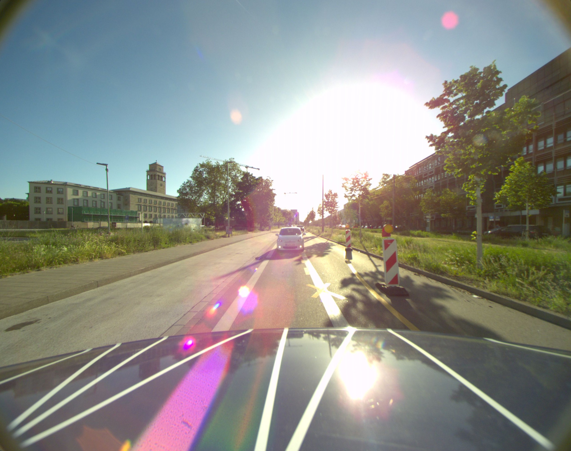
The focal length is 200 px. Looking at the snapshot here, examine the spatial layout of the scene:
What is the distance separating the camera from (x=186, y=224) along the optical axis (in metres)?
23.5

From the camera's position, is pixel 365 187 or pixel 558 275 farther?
pixel 365 187

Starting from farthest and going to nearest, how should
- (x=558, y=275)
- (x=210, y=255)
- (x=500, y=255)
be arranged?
(x=210, y=255) > (x=500, y=255) > (x=558, y=275)

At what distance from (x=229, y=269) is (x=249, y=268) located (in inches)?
30.0

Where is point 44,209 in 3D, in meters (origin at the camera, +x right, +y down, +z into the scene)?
(-95.01, -7.05, 78.66)

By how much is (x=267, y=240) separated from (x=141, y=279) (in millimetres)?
16051

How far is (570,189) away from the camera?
28629 mm

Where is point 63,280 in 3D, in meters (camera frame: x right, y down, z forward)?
(-6.00, 1.42, 5.41)

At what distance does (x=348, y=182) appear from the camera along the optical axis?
49.6 ft

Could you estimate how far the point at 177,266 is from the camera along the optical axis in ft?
27.0

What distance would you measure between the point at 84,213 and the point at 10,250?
94784 mm

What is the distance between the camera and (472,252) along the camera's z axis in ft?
23.0

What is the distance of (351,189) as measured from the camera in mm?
15070

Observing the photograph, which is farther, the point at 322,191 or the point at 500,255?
the point at 322,191

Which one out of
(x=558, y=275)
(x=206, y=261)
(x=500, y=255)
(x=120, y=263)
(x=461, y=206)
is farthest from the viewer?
(x=461, y=206)

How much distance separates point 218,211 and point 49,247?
205 ft

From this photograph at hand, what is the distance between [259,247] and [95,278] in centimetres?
1029

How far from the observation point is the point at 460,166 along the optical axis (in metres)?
5.93

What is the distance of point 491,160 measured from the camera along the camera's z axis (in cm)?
531

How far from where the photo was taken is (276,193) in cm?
4890

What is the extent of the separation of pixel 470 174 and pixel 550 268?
298cm

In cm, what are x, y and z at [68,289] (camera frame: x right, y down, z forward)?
(-518, 145, 475)

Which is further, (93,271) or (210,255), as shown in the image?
(210,255)
